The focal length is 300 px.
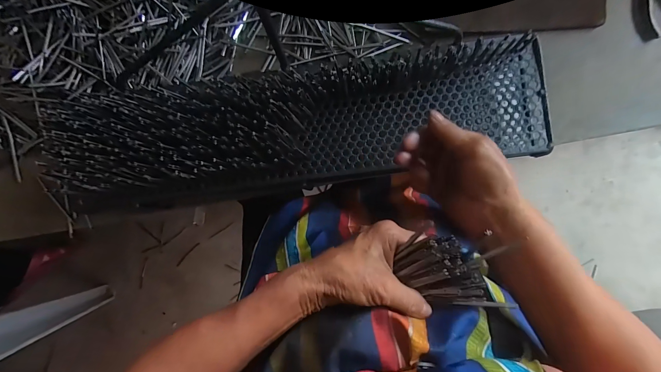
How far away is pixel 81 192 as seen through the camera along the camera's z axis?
375mm

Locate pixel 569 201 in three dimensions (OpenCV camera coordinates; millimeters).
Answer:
(729, 47, 927)

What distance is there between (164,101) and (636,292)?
131.9 cm

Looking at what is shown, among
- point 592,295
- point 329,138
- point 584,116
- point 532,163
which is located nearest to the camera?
point 592,295

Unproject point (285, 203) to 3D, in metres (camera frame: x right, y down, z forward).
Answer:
(-0.073, 0.029, 0.493)

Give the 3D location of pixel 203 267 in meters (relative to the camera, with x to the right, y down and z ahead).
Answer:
(-0.409, 0.263, 0.981)

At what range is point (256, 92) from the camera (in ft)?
1.13

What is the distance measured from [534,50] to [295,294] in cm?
39.6

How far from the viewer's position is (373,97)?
0.38 meters

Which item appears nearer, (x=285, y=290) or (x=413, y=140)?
(x=285, y=290)

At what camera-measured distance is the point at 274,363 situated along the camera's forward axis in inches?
10.57

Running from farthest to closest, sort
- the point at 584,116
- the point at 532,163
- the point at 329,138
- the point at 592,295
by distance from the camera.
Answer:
the point at 532,163
the point at 584,116
the point at 329,138
the point at 592,295

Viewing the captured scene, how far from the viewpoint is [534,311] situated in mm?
265

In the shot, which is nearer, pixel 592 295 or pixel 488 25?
pixel 592 295

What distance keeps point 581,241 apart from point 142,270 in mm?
1357

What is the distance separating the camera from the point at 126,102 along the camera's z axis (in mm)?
357

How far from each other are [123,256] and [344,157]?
94.4cm

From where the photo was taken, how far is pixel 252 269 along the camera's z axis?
0.46 metres

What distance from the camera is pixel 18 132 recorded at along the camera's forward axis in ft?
1.58

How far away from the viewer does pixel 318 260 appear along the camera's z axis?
0.890ft

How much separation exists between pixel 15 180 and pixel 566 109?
850 mm

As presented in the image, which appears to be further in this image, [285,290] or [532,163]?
[532,163]

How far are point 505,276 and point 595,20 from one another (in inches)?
16.48
